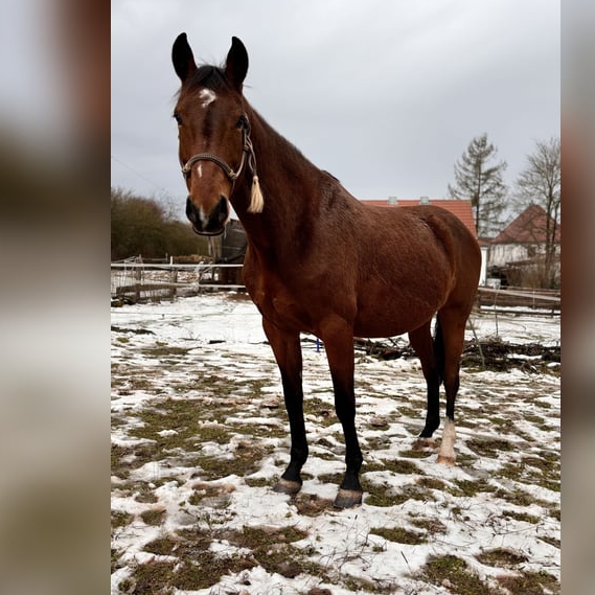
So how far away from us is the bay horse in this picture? 7.0 ft.
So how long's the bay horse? 7.2 ft.
